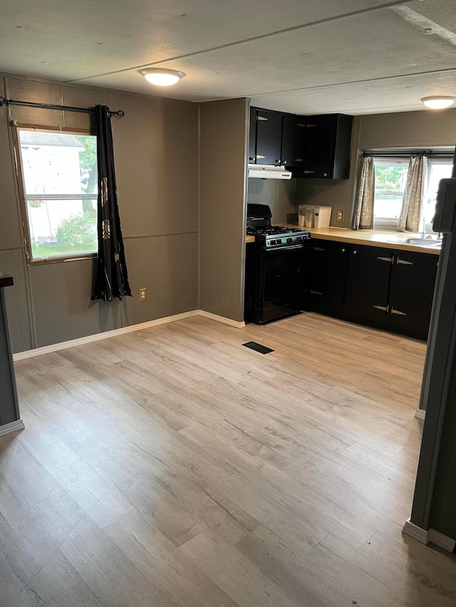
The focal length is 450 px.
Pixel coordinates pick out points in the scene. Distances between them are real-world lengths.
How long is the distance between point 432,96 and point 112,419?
3.75 m

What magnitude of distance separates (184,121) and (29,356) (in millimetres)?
2843

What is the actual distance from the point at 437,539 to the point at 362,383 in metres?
1.68

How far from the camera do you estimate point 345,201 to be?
570cm

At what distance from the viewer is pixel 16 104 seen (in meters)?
3.60

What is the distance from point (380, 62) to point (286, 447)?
8.03 ft

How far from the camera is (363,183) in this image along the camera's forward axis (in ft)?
18.1

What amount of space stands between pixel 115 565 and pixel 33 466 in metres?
0.91

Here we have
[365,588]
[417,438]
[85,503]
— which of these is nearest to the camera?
[365,588]

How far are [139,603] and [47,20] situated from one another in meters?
2.61

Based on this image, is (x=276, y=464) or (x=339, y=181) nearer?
(x=276, y=464)

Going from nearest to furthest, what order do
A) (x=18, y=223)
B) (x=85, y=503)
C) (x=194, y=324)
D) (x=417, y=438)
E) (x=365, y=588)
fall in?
(x=365, y=588), (x=85, y=503), (x=417, y=438), (x=18, y=223), (x=194, y=324)

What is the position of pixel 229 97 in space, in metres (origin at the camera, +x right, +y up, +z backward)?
(0.02, 2.00, -4.36)

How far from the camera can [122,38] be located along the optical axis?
2420 millimetres

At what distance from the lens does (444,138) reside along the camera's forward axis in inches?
187

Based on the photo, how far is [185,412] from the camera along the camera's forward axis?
3.15m

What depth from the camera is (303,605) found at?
174cm

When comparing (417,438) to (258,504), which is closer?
(258,504)

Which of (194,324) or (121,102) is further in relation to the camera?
(194,324)

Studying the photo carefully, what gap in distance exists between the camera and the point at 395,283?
184 inches

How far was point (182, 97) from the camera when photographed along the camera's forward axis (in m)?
4.47

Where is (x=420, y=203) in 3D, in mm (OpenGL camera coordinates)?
(2219, 1161, -5207)

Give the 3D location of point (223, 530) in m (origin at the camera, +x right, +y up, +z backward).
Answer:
(-0.02, -1.07, -2.11)
